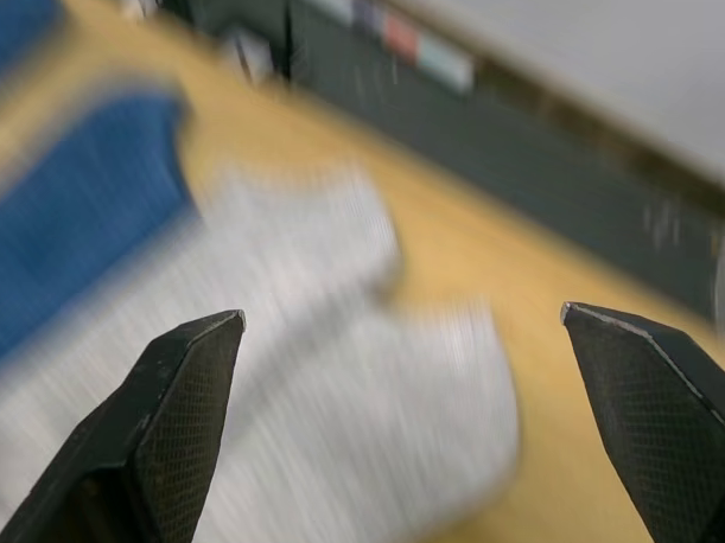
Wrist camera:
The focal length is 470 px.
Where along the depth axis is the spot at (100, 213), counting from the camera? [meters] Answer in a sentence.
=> From the lens, the spot at (100, 213) is about 0.216 m away.
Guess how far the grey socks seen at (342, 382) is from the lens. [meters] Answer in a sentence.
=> The camera is separated from the grey socks seen at (342, 382) by 0.192 m.
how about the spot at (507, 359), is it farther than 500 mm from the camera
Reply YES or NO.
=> NO
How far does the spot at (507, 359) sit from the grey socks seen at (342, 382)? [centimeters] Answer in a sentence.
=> Between the grey socks seen at (342, 382) and the spot at (507, 359), the distance is 7.1 cm.
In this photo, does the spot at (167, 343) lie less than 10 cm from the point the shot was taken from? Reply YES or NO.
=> YES
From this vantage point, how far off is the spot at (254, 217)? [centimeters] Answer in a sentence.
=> The spot at (254, 217) lies at roughly 22.0 cm from the camera.
